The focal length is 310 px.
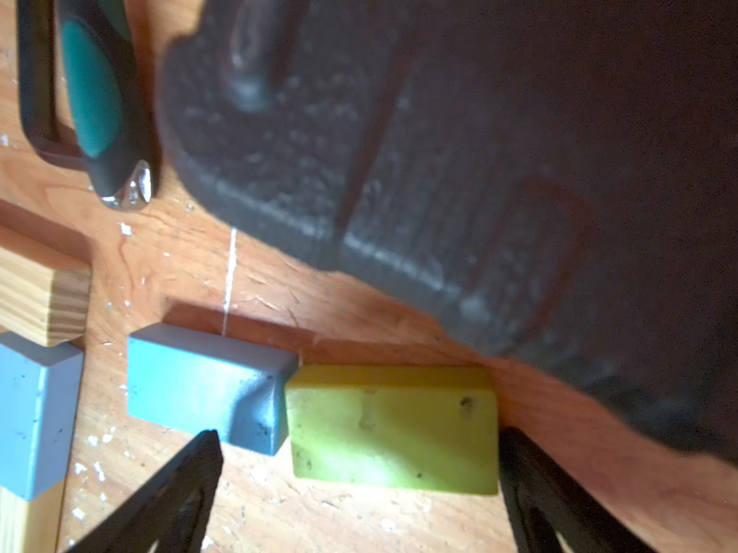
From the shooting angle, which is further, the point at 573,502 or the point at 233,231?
the point at 233,231

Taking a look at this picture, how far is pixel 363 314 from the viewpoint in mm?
104

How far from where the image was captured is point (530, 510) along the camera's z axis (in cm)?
8.6

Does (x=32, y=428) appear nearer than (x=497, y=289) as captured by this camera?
No

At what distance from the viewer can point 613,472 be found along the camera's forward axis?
0.315 ft

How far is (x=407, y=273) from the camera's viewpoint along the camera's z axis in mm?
41

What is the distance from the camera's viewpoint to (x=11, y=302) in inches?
4.48

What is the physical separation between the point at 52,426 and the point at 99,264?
0.067 metres

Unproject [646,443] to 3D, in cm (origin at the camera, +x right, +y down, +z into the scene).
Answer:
(8.1, 4.5, 9.3)

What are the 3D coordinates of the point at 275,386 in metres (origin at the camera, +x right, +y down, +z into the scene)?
(-0.030, 0.032, 0.098)

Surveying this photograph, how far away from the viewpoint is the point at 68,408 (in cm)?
13.0

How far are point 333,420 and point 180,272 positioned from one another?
0.250ft

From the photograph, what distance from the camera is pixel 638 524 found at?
9.7 centimetres

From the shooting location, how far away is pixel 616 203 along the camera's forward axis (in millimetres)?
35

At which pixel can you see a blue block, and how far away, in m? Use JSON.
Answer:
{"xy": [194, 377], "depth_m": 0.103}

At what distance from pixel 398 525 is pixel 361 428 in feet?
0.149

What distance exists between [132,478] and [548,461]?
0.535 feet

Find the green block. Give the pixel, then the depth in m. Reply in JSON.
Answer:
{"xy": [391, 431], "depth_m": 0.093}

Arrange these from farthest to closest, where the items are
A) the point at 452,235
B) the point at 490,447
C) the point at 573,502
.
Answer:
the point at 490,447 > the point at 573,502 > the point at 452,235
